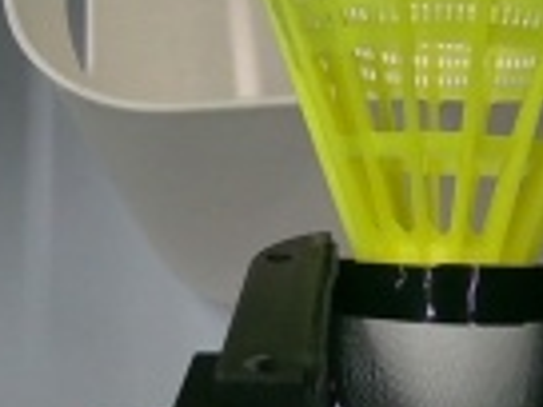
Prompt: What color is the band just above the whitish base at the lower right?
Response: Black

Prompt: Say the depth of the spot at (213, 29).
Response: About 35.2 cm from the camera.

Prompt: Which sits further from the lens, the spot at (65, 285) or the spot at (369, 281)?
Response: That would be the spot at (65, 285).

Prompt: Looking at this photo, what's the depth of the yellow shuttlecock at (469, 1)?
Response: 7.5 cm.

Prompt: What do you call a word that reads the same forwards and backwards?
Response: A word that reads the same in both directions is called a palindrome.

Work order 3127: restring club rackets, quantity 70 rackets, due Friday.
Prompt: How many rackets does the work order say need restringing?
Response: The work order calls for 70 rackets to be restrung.

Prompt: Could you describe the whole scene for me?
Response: A bright yellow-green plastic shuttlecock is seen close up at the right, with its whitish base pointing down. A dark piece, probably part of a gripper, sits against its lower left side. Behind it is a pale, open container with rounded corners against a grey background.

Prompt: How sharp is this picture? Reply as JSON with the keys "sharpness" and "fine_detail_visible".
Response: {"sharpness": "soft and slightly blurry", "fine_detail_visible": "limited"}

